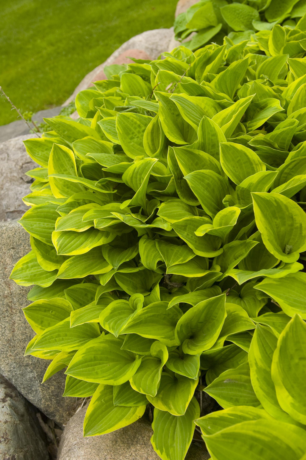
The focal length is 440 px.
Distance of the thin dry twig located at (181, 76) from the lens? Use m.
0.858 m.
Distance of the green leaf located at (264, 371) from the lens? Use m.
0.565 m.
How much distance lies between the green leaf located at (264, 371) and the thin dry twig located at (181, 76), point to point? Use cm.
57.0 cm.
